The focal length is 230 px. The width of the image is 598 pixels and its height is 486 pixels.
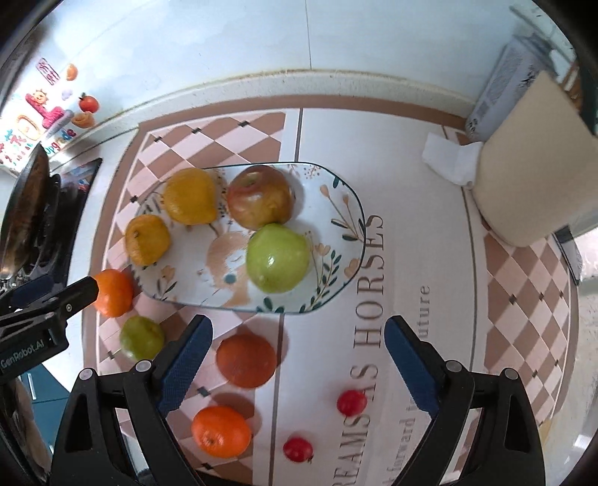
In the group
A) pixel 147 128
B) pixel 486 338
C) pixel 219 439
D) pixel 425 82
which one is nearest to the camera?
pixel 219 439

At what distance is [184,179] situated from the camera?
19.8 centimetres

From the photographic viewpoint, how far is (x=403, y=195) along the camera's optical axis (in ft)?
0.798

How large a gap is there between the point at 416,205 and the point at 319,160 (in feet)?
0.419

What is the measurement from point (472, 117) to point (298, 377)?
1.426 feet

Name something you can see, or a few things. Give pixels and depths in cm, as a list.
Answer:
- orange [246, 360]: 17.0 cm
- green apple [279, 258]: 18.0 cm
- oval plate [351, 209]: 21.8 cm
- red apple [260, 196]: 18.9 cm

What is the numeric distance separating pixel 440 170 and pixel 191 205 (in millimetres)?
294

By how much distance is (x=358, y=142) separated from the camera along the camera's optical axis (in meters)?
0.266

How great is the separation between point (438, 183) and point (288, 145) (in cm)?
19.9

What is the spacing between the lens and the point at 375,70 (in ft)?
0.791

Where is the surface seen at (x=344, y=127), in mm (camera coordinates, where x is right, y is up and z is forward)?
(63, 171, 274)

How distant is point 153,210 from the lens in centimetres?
25.0

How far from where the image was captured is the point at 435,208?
23.6cm

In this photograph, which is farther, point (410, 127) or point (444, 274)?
point (410, 127)

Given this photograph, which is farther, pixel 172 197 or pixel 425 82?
pixel 425 82

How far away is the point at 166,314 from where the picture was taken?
0.767ft

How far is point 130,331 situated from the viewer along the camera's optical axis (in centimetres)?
18.7

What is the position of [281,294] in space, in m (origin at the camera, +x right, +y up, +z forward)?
(-0.014, -0.038, 0.214)
